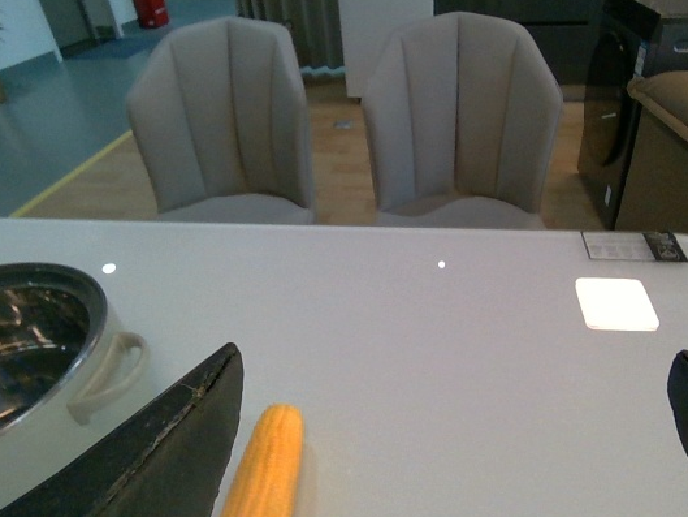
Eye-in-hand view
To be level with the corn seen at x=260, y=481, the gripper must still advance 17 centimeters.
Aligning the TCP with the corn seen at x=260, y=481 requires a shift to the left.
